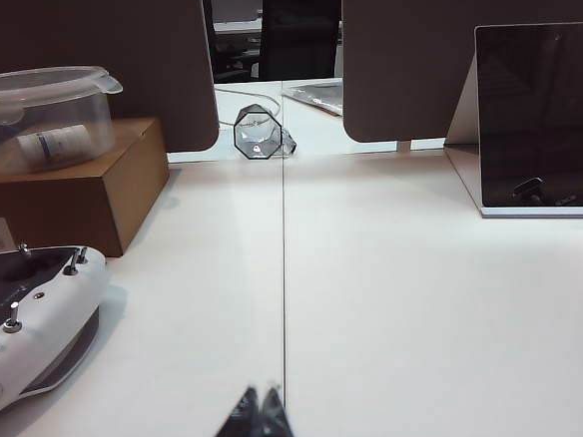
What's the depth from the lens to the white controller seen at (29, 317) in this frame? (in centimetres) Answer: approximately 30.7 cm
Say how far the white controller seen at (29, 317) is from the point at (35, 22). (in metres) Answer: approximately 0.495 m
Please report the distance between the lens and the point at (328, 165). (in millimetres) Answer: approximately 711 mm
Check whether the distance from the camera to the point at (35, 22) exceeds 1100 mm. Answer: no
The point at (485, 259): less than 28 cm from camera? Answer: no
